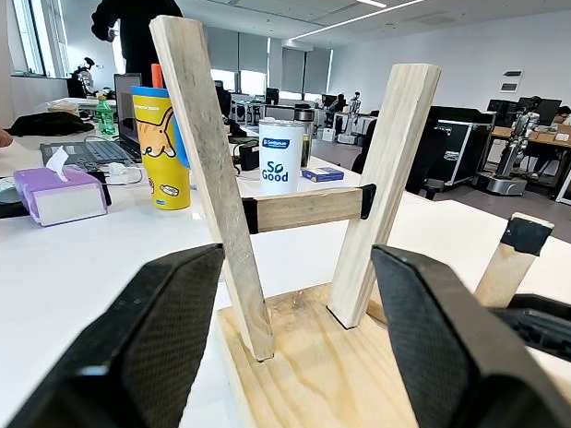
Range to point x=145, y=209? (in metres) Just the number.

0.541

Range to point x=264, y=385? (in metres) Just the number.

0.191

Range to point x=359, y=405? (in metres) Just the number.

0.181

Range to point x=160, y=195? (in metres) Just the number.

0.543

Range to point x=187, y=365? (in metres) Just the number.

0.072

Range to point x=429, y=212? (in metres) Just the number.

0.626

